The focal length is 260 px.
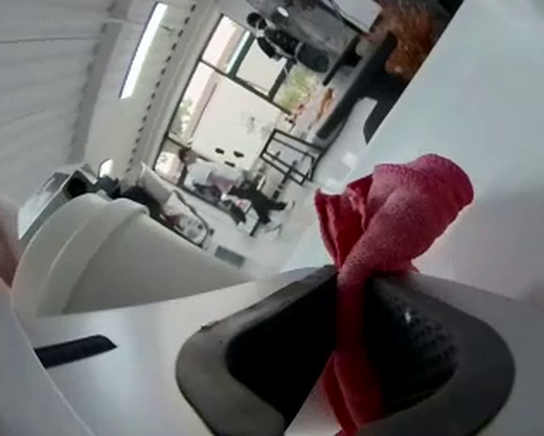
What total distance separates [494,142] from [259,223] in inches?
153.18

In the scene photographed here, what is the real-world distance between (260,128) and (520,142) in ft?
14.501

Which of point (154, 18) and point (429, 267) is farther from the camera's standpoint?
point (154, 18)

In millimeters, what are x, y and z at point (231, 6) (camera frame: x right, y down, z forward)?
(-877, -3272, 3395)

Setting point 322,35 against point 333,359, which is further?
point 322,35

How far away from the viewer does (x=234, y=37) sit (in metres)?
3.765

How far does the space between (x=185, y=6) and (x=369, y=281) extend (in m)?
4.632

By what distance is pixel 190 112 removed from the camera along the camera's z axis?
14.247ft

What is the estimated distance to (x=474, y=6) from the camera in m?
0.170

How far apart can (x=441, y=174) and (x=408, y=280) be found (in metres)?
0.045

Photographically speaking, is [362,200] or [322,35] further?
[322,35]

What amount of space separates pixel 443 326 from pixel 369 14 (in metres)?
4.283

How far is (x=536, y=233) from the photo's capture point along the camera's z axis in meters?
0.088

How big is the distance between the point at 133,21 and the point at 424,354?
356.8 centimetres

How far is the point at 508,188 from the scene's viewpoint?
0.354 ft

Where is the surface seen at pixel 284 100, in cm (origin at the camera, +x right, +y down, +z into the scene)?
(14.7, -191.9, 408.0)

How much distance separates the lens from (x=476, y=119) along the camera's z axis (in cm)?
14.4

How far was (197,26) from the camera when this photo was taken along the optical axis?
11.816 ft

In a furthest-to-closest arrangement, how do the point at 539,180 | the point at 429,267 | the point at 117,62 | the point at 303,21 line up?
the point at 117,62 > the point at 303,21 > the point at 429,267 > the point at 539,180

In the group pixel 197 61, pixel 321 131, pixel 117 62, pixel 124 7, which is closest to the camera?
pixel 321 131

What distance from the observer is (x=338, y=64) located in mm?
815

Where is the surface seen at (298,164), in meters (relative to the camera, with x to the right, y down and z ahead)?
(0.339, -0.697, 3.441)

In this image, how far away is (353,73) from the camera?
1.297ft
